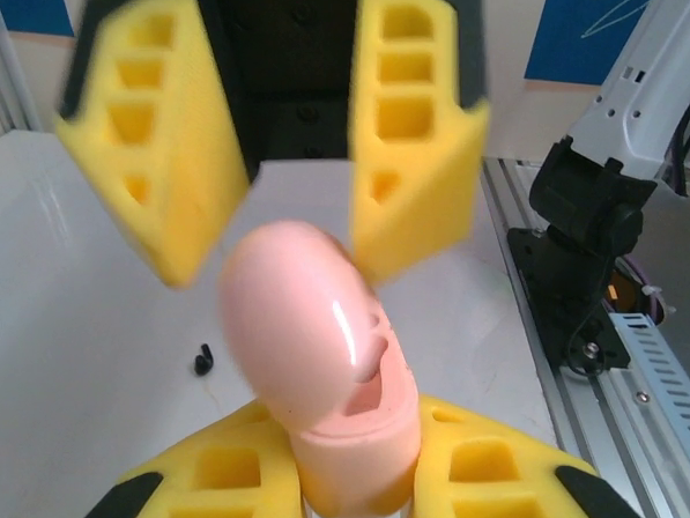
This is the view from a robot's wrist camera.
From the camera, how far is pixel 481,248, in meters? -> 0.518 m
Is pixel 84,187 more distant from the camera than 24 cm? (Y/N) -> Y
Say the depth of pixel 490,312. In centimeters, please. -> 43.3 cm
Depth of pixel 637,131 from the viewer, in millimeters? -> 335 mm
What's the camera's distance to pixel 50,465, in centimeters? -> 29.6 cm
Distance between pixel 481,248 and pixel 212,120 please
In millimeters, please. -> 450 mm
